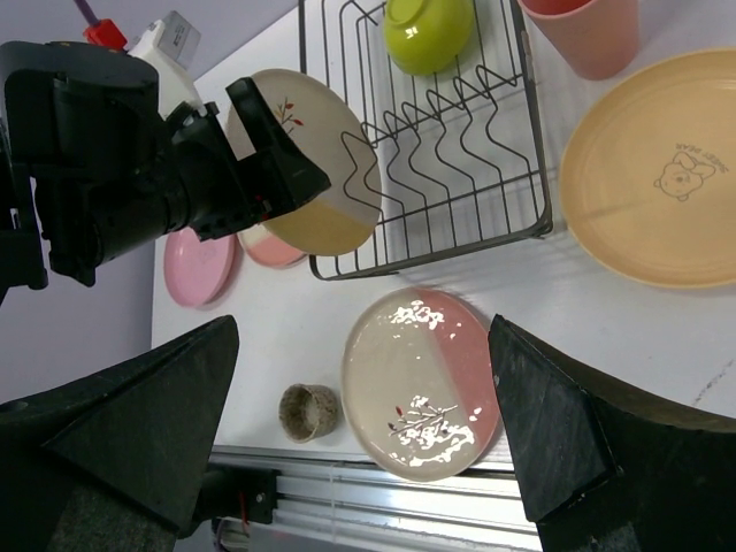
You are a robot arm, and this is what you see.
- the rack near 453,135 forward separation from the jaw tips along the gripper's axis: 381 millimetres
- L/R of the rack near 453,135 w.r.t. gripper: right
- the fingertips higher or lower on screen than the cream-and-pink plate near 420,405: higher
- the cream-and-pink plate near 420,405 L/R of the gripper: right
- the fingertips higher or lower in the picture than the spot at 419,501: higher
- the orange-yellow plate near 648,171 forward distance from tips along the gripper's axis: 247 millimetres
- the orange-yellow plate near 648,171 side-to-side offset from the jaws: right 246 millimetres
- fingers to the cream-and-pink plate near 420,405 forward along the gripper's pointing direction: 129 millimetres
